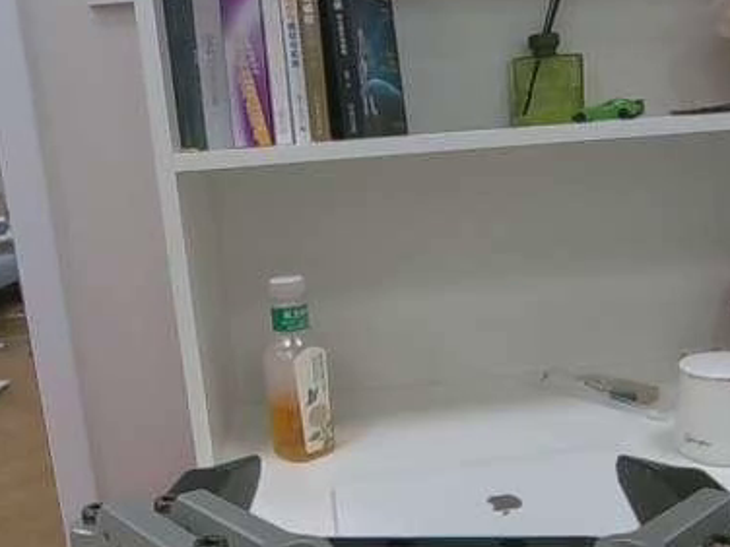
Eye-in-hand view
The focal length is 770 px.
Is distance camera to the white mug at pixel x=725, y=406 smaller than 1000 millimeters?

Yes.

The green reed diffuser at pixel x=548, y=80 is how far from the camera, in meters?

I'd say 0.971 meters.

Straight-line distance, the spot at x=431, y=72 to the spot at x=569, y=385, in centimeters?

Straight line: 44.6 centimeters.

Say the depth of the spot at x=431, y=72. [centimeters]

99.7 centimeters from the camera.

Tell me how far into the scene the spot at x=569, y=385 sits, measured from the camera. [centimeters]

Estimated at 99.1 centimeters.

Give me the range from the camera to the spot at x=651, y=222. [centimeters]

Looks like 104.7 centimeters.

